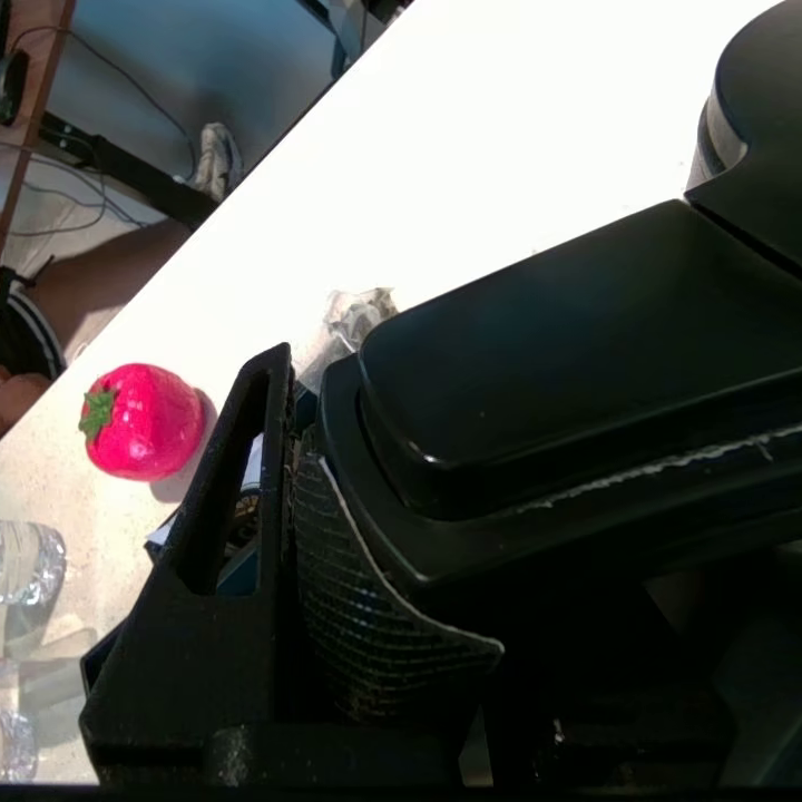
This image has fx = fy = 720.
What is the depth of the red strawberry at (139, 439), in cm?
45.4
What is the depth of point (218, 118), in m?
1.741
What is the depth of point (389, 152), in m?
0.418
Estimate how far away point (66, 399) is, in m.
0.616
